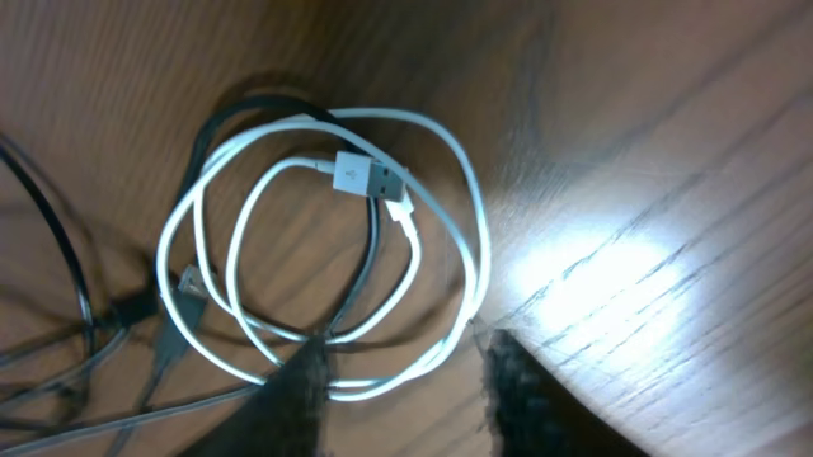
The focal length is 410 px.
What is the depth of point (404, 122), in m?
0.15
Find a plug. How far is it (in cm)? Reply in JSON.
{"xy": [365, 178], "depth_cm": 14.1}
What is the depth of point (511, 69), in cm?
13.3
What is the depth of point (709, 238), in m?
0.13
